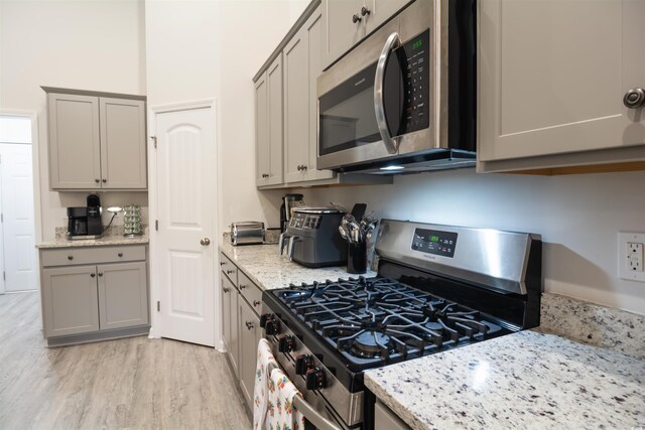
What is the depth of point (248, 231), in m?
2.859
